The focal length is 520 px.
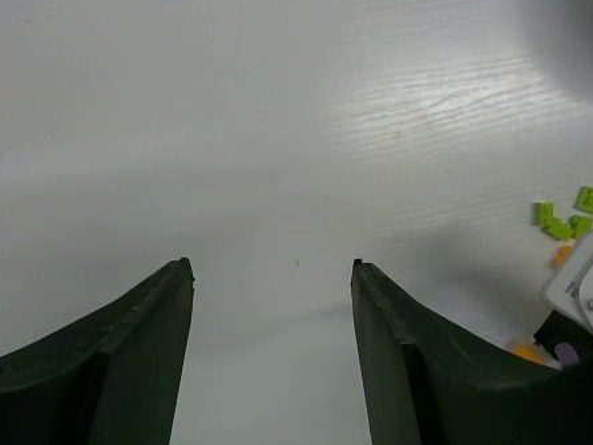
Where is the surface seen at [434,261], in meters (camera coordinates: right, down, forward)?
(0.095, 0.027, 0.362)

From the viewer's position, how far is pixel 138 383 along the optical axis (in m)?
0.100

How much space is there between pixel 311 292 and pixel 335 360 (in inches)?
2.05

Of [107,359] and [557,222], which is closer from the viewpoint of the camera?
[107,359]

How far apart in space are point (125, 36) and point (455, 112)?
225mm

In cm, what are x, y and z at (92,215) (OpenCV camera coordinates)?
(-13.9, -0.5, 35.4)

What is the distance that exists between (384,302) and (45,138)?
0.311 m

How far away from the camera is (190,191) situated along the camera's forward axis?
0.352 m

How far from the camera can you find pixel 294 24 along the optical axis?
1.110ft

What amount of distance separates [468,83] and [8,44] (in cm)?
30.7

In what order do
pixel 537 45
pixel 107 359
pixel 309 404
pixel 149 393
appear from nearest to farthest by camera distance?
pixel 107 359 → pixel 149 393 → pixel 537 45 → pixel 309 404

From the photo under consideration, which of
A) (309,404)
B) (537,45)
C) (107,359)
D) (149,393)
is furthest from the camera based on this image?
(309,404)

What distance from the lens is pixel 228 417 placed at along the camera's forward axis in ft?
1.233

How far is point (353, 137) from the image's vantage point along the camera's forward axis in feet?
1.146

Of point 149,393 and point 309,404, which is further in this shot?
point 309,404

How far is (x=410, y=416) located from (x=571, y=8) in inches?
13.95

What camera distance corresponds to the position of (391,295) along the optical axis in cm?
11.2

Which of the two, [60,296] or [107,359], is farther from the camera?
[60,296]

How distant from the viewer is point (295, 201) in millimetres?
355

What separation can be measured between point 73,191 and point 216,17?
0.151 m

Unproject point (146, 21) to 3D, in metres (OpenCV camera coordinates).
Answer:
(-0.098, -0.132, 0.336)

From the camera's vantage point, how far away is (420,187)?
1.164ft

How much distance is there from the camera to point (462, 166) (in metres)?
0.353
